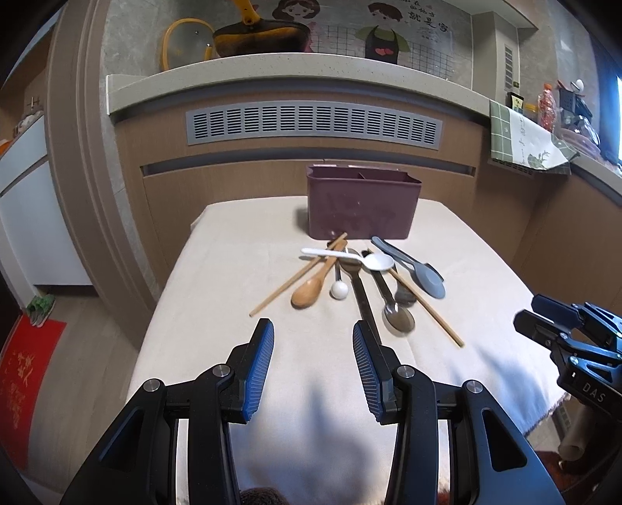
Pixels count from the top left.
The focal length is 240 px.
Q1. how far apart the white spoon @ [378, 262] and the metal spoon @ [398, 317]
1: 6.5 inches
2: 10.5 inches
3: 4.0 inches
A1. 3

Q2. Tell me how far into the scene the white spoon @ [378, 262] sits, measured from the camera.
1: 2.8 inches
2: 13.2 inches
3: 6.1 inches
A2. 2

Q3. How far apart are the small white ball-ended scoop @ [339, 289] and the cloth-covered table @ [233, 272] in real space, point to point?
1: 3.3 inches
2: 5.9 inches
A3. 2

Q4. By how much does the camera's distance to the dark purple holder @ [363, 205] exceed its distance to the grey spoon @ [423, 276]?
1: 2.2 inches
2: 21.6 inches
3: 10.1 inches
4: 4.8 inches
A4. 1

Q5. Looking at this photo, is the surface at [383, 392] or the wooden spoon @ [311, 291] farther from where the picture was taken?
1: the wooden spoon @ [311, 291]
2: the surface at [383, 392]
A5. 1

